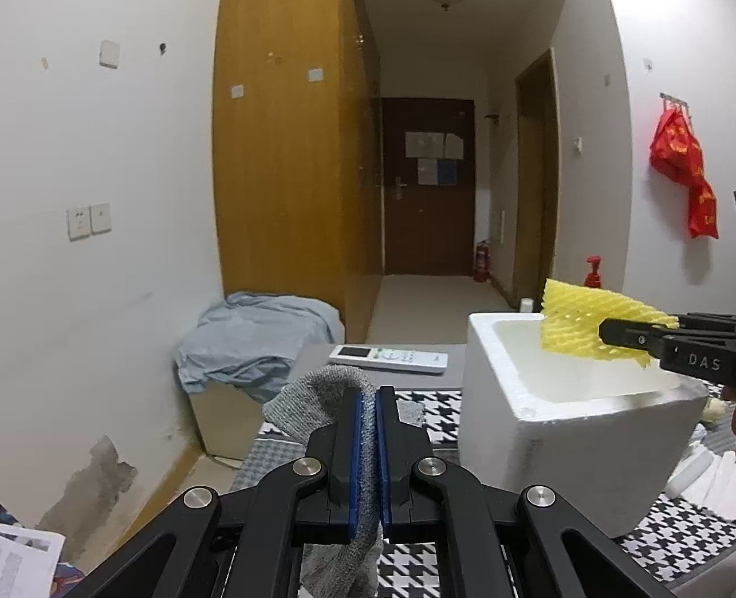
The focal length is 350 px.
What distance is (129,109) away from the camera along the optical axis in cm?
82.3

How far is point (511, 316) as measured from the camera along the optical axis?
0.331 meters

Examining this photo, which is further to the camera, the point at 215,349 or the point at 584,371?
the point at 215,349

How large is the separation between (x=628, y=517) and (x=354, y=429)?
0.971 feet

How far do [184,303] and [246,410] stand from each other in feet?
1.621

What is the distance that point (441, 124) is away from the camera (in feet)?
11.603

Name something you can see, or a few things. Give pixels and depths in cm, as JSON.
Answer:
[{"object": "white foam box", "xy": [582, 440], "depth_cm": 17.6}, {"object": "remote", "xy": [390, 357], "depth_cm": 56.9}, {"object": "grey knitted sock", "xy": [316, 403], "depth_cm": 12.8}]

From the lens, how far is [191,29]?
101.6cm

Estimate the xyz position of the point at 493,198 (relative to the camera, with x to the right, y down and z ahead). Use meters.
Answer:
(1.352, -1.088, 3.538)

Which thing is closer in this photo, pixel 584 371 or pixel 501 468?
pixel 501 468

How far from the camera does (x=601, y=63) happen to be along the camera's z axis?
1.168 m

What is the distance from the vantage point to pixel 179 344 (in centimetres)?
123.0

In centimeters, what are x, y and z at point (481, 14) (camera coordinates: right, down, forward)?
(94.3, -237.5, 211.4)

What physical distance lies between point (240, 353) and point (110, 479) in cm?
64.2

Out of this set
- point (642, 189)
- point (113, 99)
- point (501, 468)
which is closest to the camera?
point (501, 468)

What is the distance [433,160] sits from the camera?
144.66 inches

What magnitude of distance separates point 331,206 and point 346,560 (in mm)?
1444

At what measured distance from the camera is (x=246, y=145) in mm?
1381
